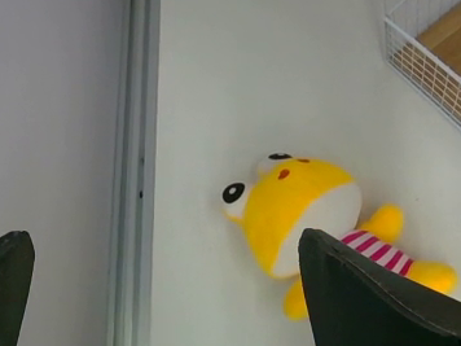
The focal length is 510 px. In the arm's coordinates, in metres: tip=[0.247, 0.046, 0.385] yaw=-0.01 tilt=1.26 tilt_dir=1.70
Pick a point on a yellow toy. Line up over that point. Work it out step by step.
Yellow toy: at (299, 193)
Spot straight below the gripper: (330, 329)
Gap right in the picture ≈ -0.002 m
Gap up in the picture ≈ 0.104 m
Picture right, in the arm's axes = (cos(yaw), sin(yaw)) = (cos(-0.01), sin(-0.01)) = (1.000, -0.010)
Picture up, in the arm's axes = (-sin(yaw), cos(yaw)) = (0.010, 1.000)
Move = gap right × picture right + gap up × picture up = -0.002 × (1.000, -0.010) + 0.104 × (0.010, 1.000) = (-0.001, 0.104) m
Target = tip + move = (0.247, 0.046) + (-0.001, 0.104) = (0.246, 0.150) m
Length of the move = √((-0.001)² + 0.104²) = 0.104 m
Lined up before the move (within 0.02 m)? 0.104 ≥ 0.02, so no
